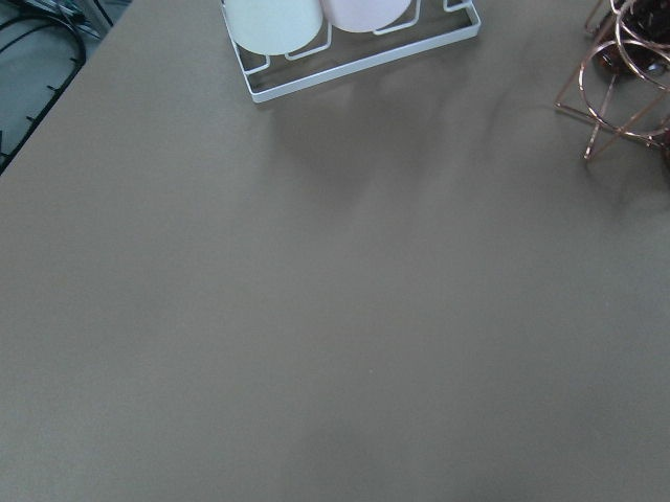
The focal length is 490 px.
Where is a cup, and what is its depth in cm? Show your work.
Location: (266, 26)
Edge pixels: (228, 27), (320, 27)
Span in pixels = 320 - 228 = 92 px
True span ≈ 7.0 cm
Depth = focal length * true span / span in pixels = 490 * 7.0 / 92 = 37.3 cm
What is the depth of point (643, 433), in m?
0.375
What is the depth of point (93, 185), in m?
0.442
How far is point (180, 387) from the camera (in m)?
0.396
